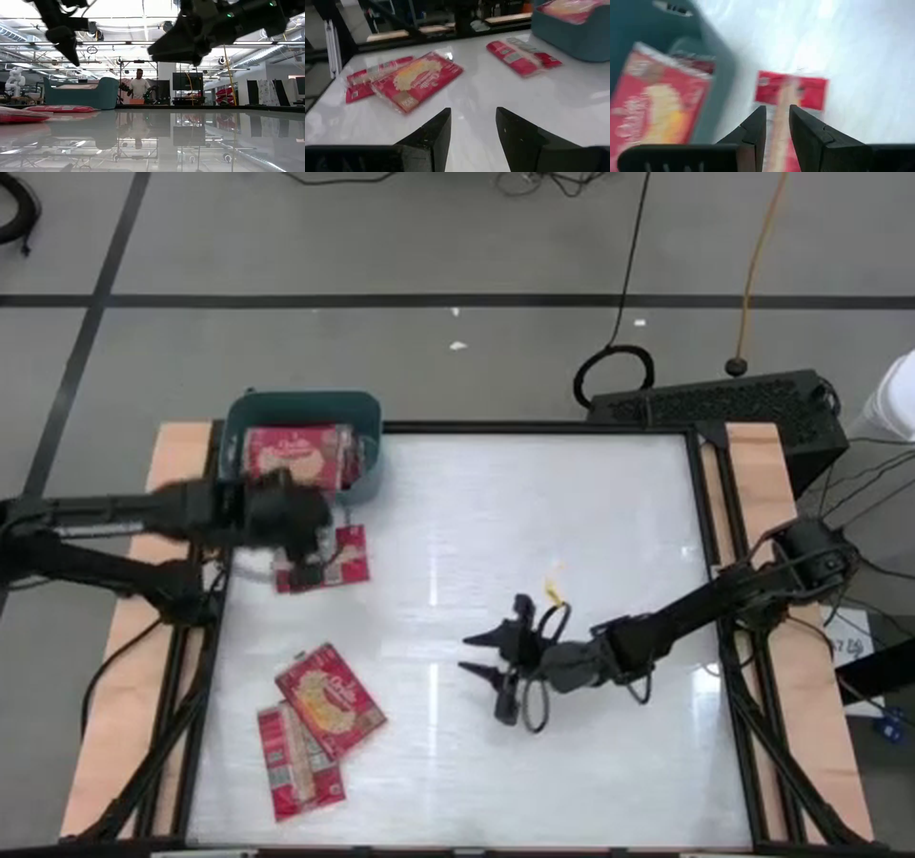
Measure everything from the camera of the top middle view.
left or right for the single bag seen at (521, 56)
Right, no doubt.
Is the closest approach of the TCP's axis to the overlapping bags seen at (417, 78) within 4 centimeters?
No
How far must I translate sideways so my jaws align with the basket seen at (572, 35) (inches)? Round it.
9 inches to the right.
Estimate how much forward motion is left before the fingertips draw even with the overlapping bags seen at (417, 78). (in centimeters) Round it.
20 centimeters.
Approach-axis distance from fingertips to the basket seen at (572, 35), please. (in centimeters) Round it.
I'd say 26 centimeters.
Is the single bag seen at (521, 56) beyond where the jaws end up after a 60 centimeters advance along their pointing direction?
No
